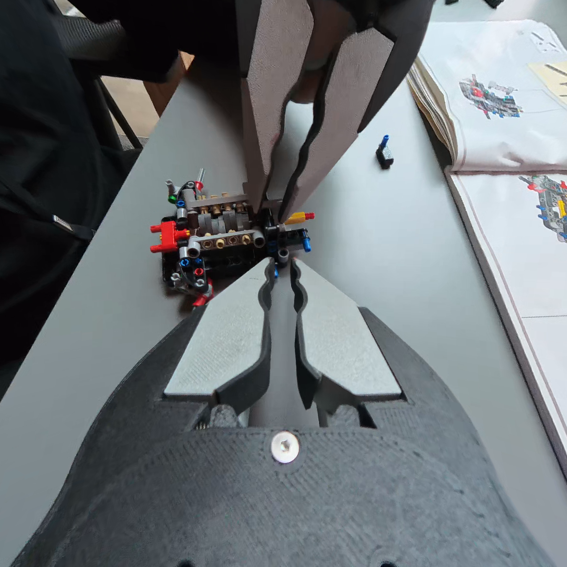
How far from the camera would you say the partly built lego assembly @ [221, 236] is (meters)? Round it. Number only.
0.15

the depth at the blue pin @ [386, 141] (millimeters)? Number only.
211

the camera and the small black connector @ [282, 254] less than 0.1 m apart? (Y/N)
N.

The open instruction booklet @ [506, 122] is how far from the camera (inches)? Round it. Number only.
9

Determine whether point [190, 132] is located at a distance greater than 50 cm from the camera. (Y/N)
N.

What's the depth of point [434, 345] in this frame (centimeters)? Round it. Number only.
16

